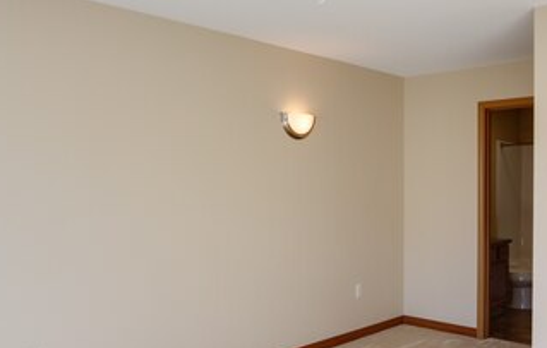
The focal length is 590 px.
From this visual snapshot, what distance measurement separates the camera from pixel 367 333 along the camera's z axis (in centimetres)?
521

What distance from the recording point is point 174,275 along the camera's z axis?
3803mm

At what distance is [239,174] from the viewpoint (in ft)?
13.8

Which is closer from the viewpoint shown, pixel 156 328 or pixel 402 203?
pixel 156 328

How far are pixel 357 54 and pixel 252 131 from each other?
1102 mm

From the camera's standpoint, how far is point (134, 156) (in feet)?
12.0

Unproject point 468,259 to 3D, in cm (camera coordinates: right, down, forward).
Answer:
(176, 78, 517)

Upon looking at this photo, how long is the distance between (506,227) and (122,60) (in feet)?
16.4

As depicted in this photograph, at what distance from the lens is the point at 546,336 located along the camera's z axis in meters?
3.36

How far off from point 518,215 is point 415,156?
2244 millimetres

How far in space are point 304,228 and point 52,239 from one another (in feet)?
6.70

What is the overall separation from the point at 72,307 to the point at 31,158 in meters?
0.86

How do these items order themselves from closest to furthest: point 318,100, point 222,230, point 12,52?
point 12,52 → point 222,230 → point 318,100

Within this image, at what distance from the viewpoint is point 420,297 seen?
5509mm

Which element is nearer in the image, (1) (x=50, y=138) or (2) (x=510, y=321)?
(1) (x=50, y=138)

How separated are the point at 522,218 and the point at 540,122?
13.1ft

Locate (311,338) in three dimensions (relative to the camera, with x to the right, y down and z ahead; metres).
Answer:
(0.31, 1.36, 4.71)

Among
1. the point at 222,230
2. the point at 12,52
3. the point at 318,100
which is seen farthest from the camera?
the point at 318,100

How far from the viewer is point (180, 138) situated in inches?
153

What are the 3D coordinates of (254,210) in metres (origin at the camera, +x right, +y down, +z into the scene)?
(-0.14, 0.27, 4.32)

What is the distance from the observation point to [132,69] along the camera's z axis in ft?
12.0

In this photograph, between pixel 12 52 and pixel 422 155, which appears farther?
pixel 422 155

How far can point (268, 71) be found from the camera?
4.46m
